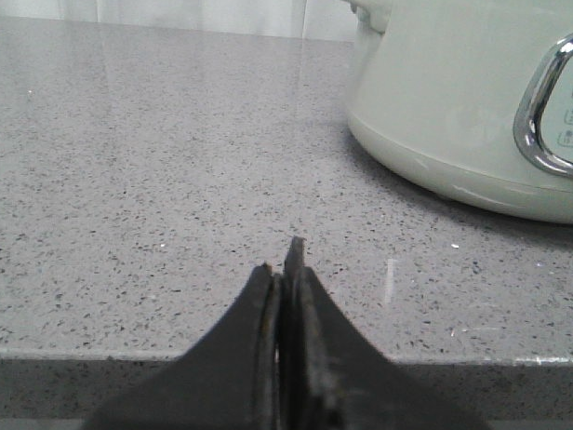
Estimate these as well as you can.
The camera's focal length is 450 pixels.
viewer distance to the point at (91, 123): 36.8 centimetres.
lens-to-point at (495, 274) distance: 23.7 centimetres.
camera-nearest of the point at (362, 30) and the point at (219, 131): The point at (362, 30).
which nearer the point at (332, 180) vs the point at (550, 114): The point at (550, 114).
lens-to-point at (126, 296) distance: 20.5 centimetres.
